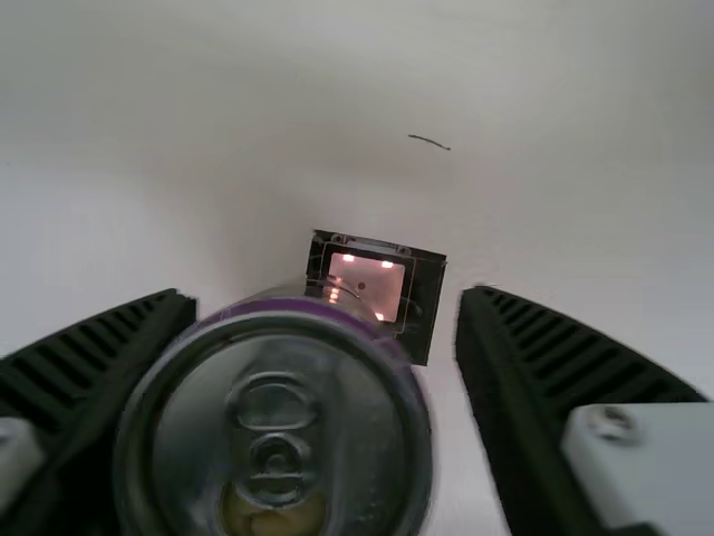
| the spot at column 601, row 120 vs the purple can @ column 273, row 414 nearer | the purple can @ column 273, row 414 |
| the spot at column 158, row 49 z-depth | 22cm |
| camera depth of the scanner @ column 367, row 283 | 22cm |
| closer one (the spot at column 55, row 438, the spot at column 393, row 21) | the spot at column 55, row 438 |
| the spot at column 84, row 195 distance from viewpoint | 22cm |
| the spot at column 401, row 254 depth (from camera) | 23cm |
